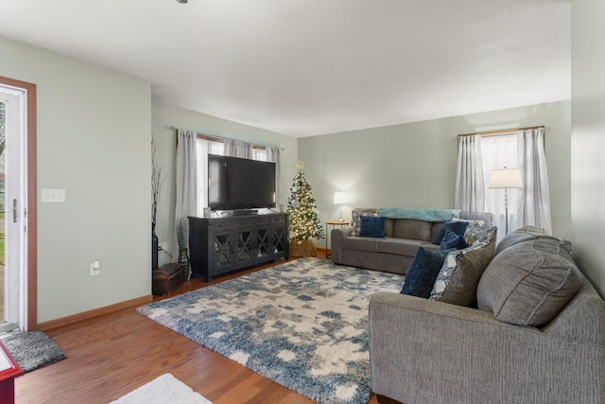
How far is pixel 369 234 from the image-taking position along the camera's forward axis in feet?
15.1

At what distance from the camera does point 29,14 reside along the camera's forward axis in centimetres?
201

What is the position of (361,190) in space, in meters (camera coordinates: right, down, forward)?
(1.18, -0.23, 5.62)

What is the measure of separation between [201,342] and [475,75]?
373 cm

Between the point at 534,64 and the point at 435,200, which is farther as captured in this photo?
the point at 435,200

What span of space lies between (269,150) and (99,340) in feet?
13.3

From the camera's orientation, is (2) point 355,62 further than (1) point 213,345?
Yes

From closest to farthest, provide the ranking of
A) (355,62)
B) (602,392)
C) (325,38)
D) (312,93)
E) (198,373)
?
(602,392), (198,373), (325,38), (355,62), (312,93)

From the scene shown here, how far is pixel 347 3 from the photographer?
1900 millimetres

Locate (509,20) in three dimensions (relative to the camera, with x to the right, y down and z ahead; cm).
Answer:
(154, -135, 210)

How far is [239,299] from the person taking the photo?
3.12 m

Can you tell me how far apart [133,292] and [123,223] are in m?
0.77

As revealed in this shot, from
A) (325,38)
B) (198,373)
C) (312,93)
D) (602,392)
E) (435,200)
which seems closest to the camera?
(602,392)

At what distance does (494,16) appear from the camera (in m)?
2.06

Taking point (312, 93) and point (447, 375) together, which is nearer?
point (447, 375)

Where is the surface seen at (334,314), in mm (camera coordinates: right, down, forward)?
(308, 1094, 2742)

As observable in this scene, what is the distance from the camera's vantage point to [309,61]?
2734mm

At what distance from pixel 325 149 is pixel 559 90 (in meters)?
3.72

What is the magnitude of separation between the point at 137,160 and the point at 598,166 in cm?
368

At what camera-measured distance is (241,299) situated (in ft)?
10.3

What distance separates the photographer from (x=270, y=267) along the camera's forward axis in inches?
181

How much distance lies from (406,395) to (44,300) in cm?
301

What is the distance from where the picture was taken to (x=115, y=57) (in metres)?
2.63
